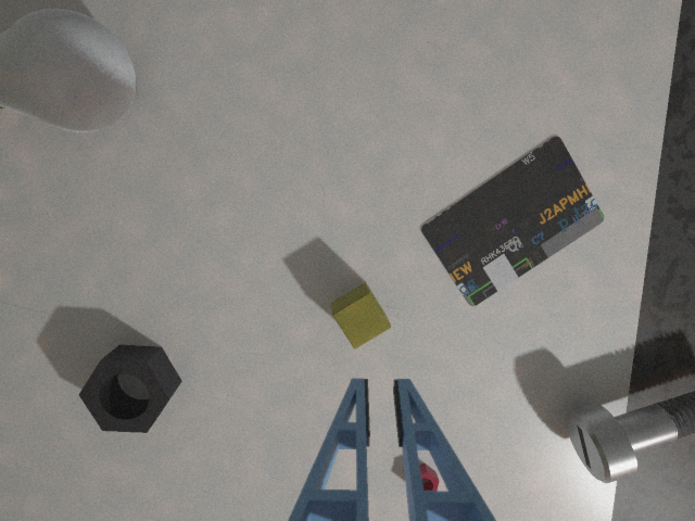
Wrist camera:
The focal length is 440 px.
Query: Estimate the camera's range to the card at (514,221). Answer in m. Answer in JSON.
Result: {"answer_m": 0.232}
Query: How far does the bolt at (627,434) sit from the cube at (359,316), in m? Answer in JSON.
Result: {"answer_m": 0.156}
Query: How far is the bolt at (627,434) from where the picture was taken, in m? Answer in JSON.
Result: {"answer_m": 0.230}
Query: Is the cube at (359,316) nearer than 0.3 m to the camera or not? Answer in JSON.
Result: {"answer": true}
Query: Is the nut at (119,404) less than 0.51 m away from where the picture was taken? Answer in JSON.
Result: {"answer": true}
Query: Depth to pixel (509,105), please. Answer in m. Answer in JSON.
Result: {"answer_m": 0.222}
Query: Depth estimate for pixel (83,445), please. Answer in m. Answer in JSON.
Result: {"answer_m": 0.244}
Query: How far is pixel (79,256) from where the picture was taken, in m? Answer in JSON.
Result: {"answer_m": 0.225}
